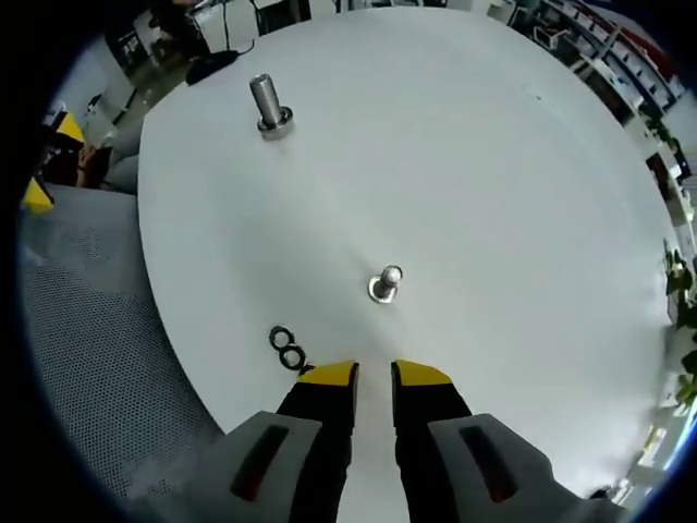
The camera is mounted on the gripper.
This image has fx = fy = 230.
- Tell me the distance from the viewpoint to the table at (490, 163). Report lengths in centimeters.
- 19 cm
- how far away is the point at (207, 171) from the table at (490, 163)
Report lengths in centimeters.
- 28 cm
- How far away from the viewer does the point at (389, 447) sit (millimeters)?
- 128 mm
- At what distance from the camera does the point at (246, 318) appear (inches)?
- 6 in
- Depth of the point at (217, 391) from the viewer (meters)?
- 0.13 m
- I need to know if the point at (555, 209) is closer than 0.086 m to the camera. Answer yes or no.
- no
